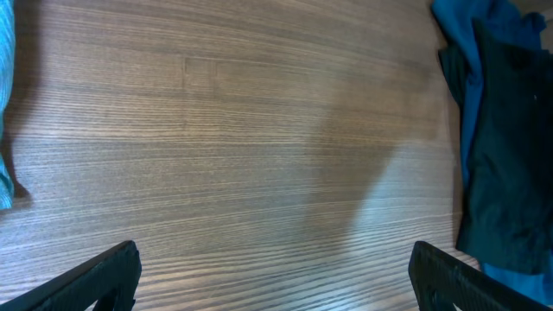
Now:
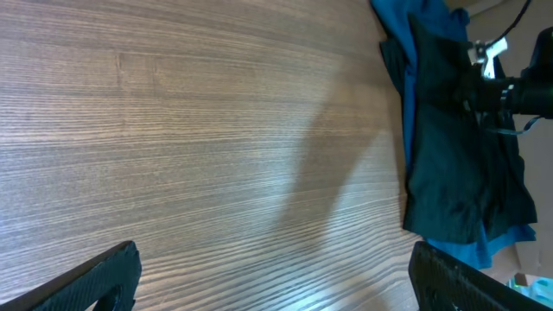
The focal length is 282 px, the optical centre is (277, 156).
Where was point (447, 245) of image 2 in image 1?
[507, 273]
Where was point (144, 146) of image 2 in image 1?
[202, 146]
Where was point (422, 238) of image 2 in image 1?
[475, 262]
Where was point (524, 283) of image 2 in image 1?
out of view
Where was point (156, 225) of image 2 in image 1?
[208, 222]
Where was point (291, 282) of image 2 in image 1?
[333, 292]
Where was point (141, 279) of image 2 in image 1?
[190, 273]
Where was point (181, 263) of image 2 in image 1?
[229, 261]
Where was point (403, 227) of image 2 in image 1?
[456, 248]
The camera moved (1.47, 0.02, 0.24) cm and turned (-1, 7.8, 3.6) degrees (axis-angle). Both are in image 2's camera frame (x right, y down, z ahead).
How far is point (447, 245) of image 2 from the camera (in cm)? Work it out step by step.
In image 1: (507, 273)
Lens distortion: small
With the camera's turn undone = (507, 273) rotated by (1, -7.8, -3.6) degrees = (454, 245)
Disparity in x = 454 - 447 = 7 px, too small to triangulate
Depth by eye ~ 56.9 cm
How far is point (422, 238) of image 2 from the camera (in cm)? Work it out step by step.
In image 1: (475, 262)
Lens distortion: small
With the camera's turn undone = (475, 262) rotated by (1, -7.8, -3.6) degrees = (427, 238)
Disparity in x = 427 - 422 = 5 px, too small to triangulate
Depth by eye ~ 54.3 cm
